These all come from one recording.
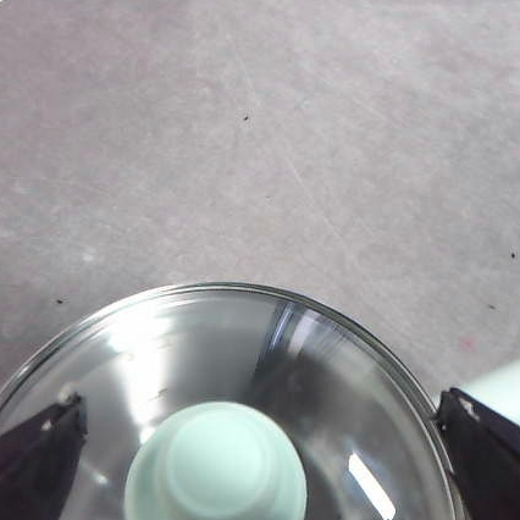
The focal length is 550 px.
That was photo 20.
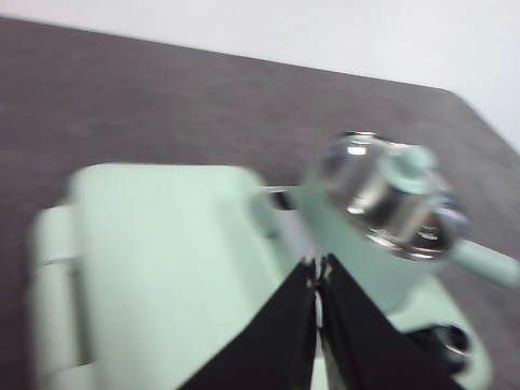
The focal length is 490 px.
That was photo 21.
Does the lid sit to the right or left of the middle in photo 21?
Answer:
Right.
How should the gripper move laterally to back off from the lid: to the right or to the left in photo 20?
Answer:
Right.
